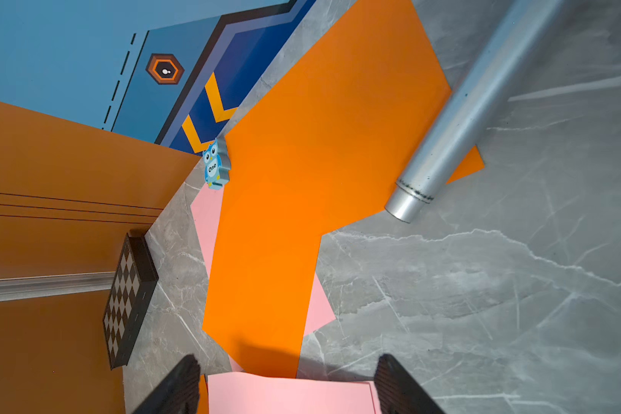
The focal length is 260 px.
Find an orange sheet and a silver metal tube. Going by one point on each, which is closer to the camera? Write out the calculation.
Orange sheet: at (322, 146), depth ≈ 29.7 cm
Silver metal tube: at (530, 18), depth ≈ 15.5 cm
Depths: 15.5 < 29.7
Closer to the camera: silver metal tube
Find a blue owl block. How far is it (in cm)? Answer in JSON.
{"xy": [216, 159], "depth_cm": 41.8}
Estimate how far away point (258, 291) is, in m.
0.357
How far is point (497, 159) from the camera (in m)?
0.187
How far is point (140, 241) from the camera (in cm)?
65.3
